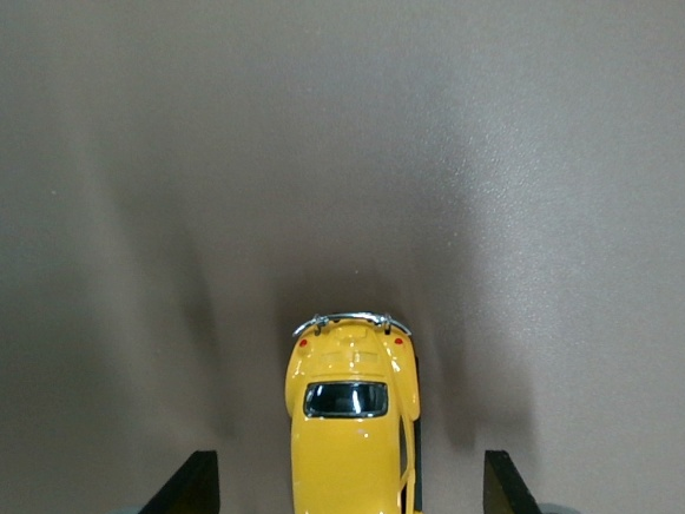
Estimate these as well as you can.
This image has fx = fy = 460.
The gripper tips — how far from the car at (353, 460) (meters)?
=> approximately 0.033 meters
